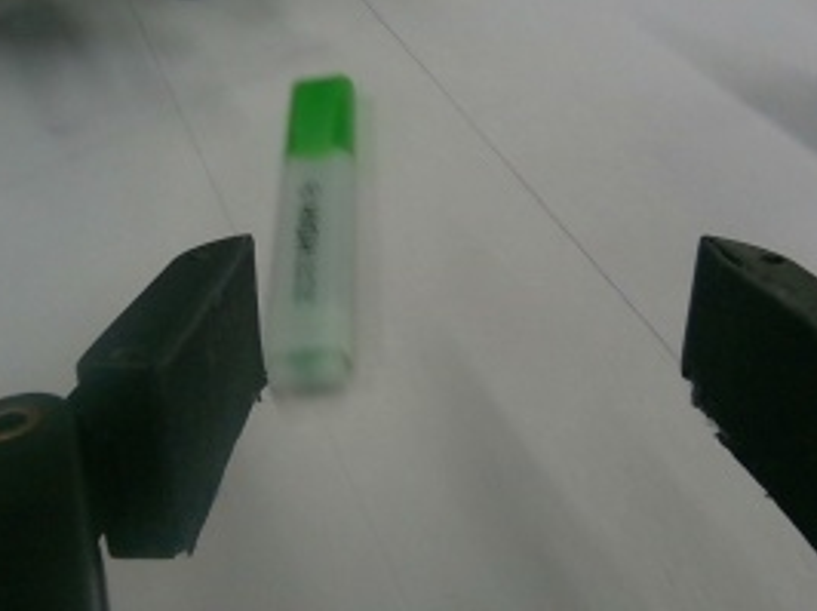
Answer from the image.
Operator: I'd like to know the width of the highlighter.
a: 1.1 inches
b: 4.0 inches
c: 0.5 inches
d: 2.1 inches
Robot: a: 1.1 inches
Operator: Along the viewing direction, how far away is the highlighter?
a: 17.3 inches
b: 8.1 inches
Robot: b: 8.1 inches
